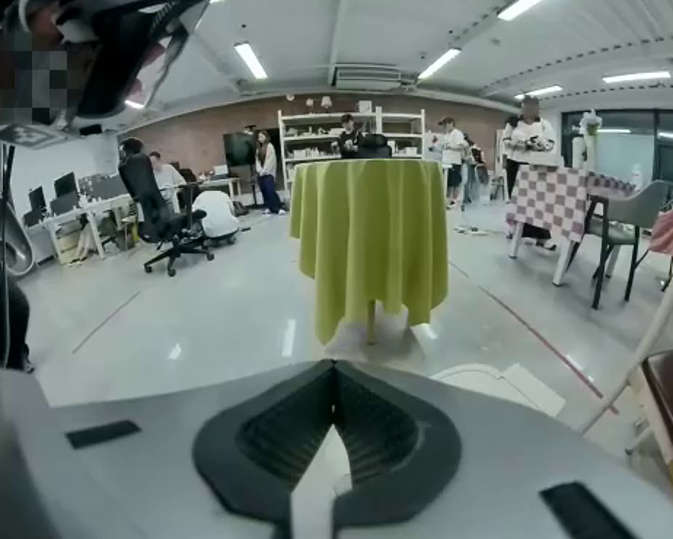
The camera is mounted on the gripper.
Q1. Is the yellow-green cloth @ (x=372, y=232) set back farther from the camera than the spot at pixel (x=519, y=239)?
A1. no

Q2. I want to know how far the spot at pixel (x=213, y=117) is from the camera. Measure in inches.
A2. I'd estimate 158.8 in.

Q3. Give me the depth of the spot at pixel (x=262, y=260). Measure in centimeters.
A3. Around 186.5 cm.

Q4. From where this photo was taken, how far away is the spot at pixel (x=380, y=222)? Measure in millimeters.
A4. 661 mm or so.

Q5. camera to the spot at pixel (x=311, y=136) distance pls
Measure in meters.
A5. 4.006 m or so.

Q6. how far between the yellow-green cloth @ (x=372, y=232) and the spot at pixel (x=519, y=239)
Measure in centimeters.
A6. Approximately 159.9 cm.

